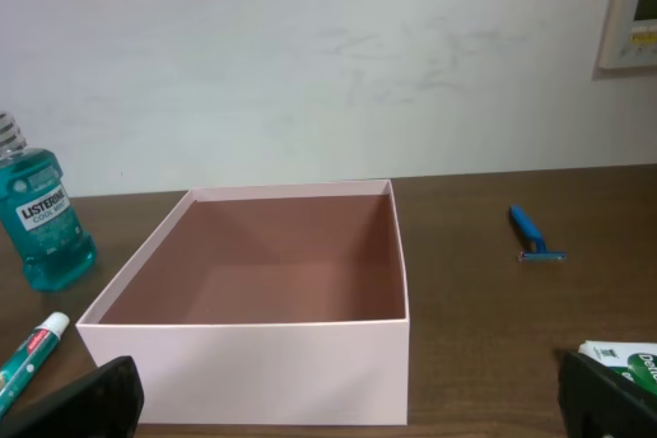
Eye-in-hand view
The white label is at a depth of 40.2 cm.
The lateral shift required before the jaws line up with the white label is 29.1 cm to the left.
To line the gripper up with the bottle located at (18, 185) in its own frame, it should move 30.1 cm to the left and 5.1 cm down.
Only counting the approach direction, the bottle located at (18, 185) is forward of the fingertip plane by 29.0 cm.
